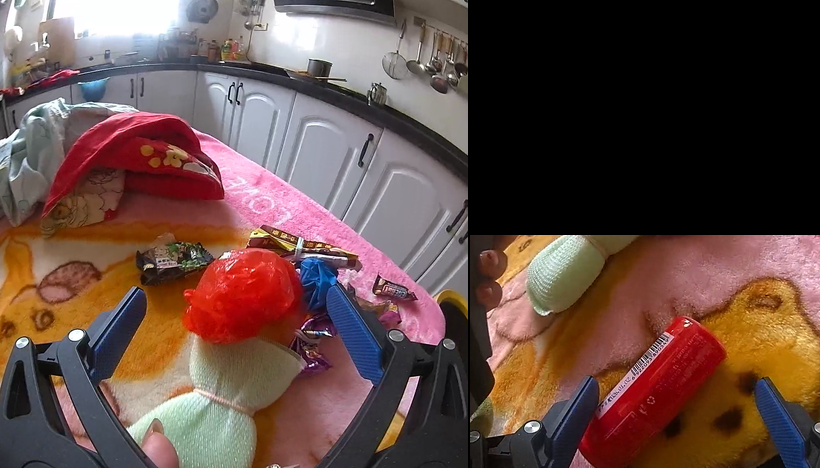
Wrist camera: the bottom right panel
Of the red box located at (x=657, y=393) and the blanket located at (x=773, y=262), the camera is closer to the red box.
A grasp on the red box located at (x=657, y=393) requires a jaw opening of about 3.3 centimetres.
